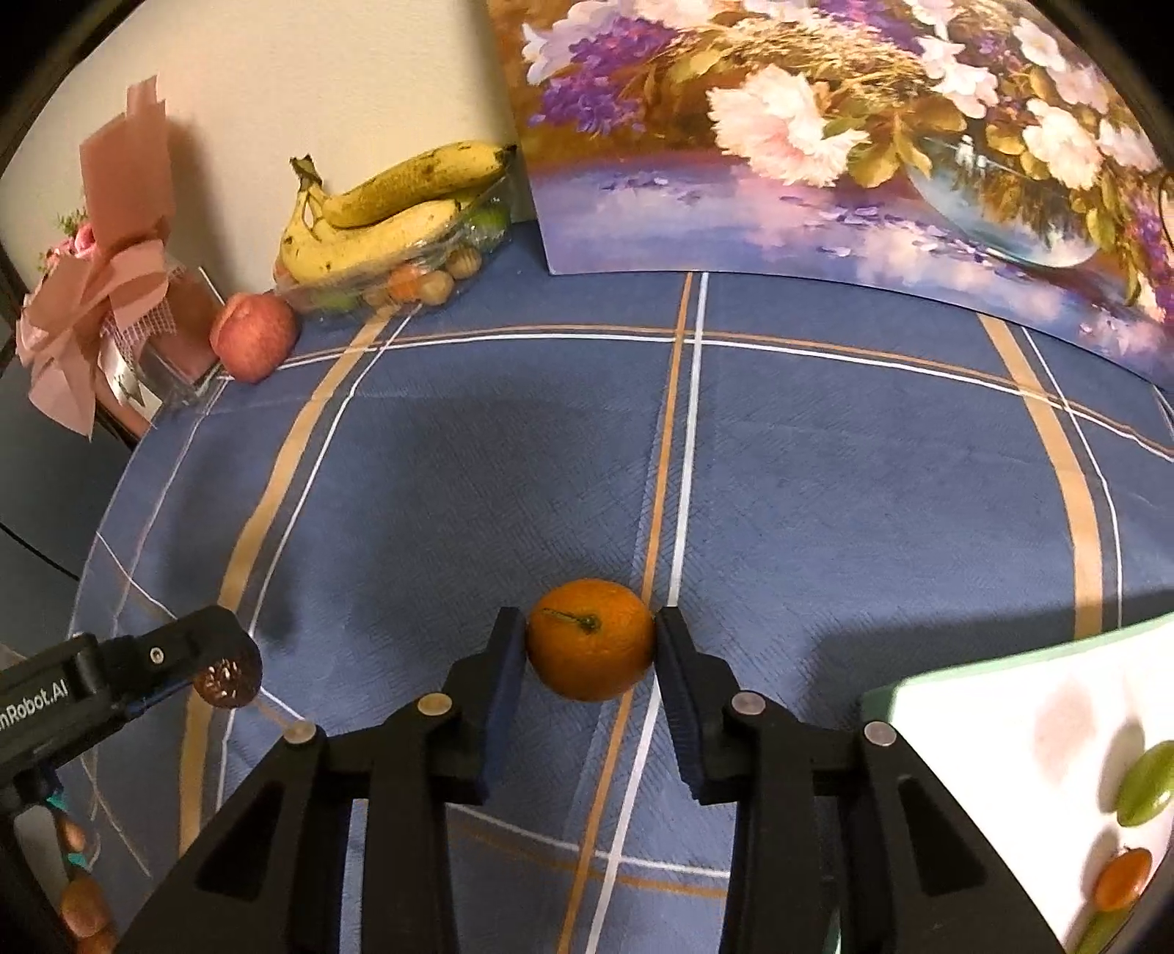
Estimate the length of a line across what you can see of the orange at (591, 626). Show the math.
Real span ≈ 3.2 cm
Endpoints: (591, 579), (591, 701)
Span in the image = 701 − 579 = 122 px
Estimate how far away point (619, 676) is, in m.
0.10
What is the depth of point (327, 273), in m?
0.25
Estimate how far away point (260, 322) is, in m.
0.27
